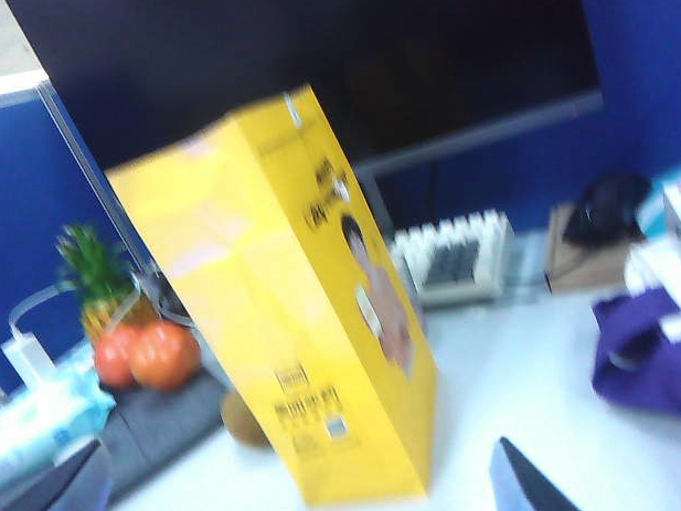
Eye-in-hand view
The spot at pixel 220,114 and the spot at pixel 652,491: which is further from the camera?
The spot at pixel 220,114.
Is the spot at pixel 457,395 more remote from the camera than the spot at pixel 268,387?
Yes.
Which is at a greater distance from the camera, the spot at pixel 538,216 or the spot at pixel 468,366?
The spot at pixel 538,216.
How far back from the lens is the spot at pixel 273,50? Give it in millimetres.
About 539 millimeters.
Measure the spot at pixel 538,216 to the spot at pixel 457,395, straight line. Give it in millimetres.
About 319 millimeters.
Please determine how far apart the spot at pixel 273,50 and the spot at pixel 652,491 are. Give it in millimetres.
About 503 millimeters.
